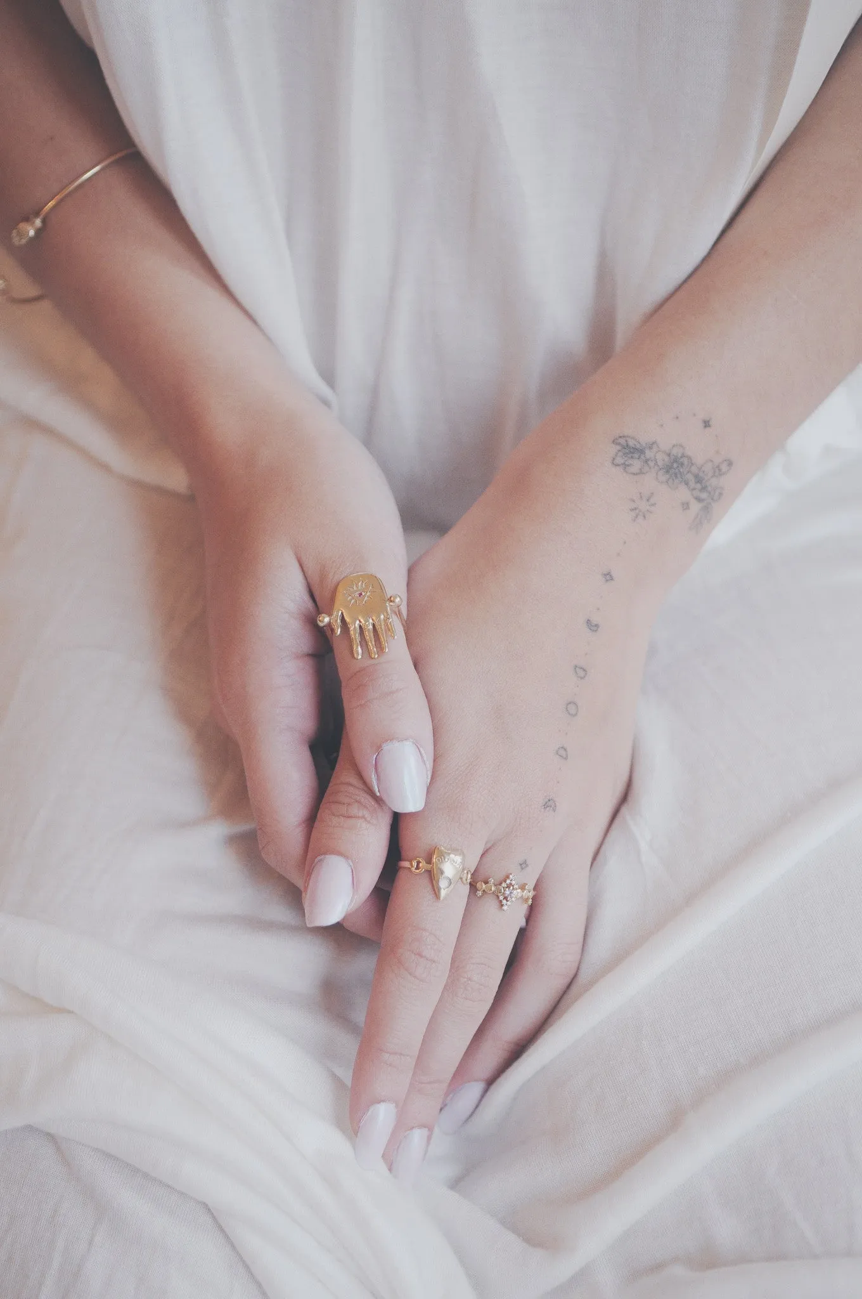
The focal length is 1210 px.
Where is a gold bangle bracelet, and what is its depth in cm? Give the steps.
Position in the image: (39, 219)
Edges: (12, 240), (134, 146)
Size in the image = √((134 − 12)² + (240 − 146)²) = 154 px
Real size ≈ 5.0 cm
Distance from the camera = focal length × real size / size in the image = 1210 × 5.0 / 154 = 39.3 cm
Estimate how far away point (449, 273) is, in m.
0.371
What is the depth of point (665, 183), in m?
0.345
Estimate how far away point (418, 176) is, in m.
0.358
